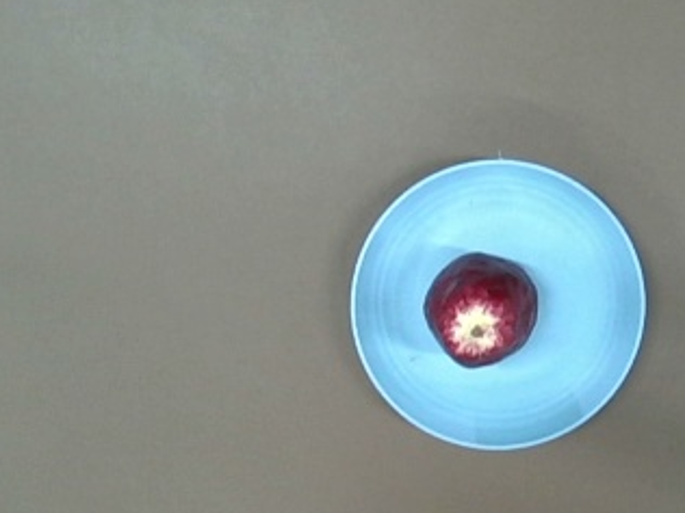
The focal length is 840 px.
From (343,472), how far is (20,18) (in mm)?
381

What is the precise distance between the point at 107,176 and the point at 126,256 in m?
0.056

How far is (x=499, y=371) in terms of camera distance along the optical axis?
0.582 metres

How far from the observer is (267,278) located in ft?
1.996

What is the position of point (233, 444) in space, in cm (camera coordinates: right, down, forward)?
(-7.9, 14.0, 62.8)

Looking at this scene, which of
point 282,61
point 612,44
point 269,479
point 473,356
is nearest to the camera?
point 473,356

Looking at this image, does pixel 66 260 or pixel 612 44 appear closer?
pixel 612 44

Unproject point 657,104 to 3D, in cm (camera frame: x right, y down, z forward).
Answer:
(21.3, -10.3, 55.1)

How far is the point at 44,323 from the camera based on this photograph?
638 mm

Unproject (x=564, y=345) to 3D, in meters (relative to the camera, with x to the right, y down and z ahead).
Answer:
(0.156, 0.063, 0.574)

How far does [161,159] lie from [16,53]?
0.117 m

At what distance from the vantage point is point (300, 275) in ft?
1.983

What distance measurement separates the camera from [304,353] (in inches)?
24.05

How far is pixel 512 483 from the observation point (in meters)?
0.598

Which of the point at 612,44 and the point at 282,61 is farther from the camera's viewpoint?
the point at 282,61

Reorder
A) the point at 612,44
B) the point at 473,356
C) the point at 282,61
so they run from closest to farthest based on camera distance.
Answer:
the point at 473,356 → the point at 612,44 → the point at 282,61

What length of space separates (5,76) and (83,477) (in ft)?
0.947

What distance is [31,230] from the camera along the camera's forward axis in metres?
0.631

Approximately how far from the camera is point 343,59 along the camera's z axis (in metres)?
0.582

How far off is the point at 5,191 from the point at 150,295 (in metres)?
0.121

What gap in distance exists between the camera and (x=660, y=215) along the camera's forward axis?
559mm

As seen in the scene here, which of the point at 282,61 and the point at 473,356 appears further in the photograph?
the point at 282,61

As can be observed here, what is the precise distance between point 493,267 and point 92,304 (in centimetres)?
29.1
